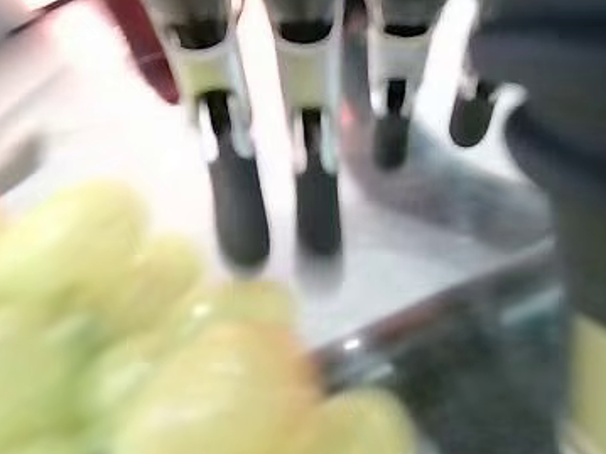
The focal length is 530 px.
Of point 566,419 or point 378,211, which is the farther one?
point 378,211

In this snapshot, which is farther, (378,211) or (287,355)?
(378,211)

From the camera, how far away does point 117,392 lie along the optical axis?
9.6 centimetres

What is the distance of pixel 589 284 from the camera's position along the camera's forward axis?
0.059 m

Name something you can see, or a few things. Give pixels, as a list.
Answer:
- grapes (139,446)

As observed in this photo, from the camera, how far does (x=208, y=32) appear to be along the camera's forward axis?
0.098 m

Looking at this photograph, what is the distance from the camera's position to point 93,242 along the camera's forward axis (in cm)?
10.2

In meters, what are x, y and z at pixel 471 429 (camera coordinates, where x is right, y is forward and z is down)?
(0.036, 0.109, 0.044)

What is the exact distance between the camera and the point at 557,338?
0.115 metres

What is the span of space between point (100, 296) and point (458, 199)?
0.108 m

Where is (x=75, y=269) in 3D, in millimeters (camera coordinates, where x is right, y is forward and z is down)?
(-41, 101, 8)

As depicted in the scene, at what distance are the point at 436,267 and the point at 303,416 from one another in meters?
0.072

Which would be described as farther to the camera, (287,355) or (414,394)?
(414,394)

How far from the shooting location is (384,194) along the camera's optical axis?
17.9 cm

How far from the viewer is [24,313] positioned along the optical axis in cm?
10.1

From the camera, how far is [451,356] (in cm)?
12.3

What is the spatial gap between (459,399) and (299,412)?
0.154ft

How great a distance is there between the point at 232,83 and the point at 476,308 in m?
0.079
